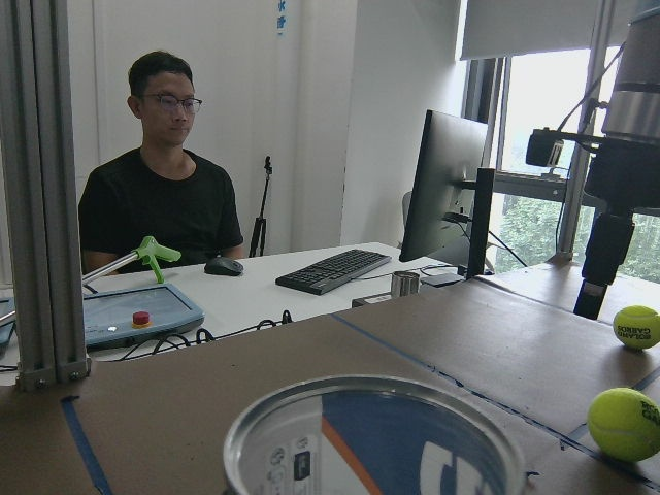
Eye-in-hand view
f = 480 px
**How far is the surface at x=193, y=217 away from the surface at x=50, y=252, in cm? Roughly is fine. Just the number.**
89

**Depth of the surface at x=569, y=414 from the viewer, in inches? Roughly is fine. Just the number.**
21

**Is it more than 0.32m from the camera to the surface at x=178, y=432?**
Yes

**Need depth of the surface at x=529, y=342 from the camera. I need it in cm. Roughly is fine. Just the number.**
73

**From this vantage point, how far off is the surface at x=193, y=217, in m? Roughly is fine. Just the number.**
1.36

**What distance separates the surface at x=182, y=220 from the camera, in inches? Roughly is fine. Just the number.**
53

